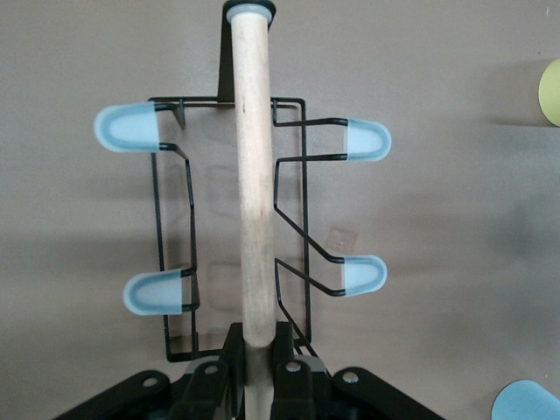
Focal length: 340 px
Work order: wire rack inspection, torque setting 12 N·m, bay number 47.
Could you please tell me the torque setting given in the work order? 12 N·m
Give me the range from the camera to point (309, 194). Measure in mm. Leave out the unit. 321
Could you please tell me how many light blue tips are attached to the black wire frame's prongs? Four
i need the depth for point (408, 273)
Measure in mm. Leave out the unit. 345
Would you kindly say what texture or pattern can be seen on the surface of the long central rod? Light wood grain
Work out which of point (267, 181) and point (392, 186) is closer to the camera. point (267, 181)
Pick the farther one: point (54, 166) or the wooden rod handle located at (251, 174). point (54, 166)
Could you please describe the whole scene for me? A black wire frame with light blue tips on its prongs sits against a plain greyish surface, with a pale rod running down the middle. Black gripper parts are at the bottom of the view, around the lower part of the rod. Part of a yellow-green object shows at the right edge, and part of a light blue one at the lower right.
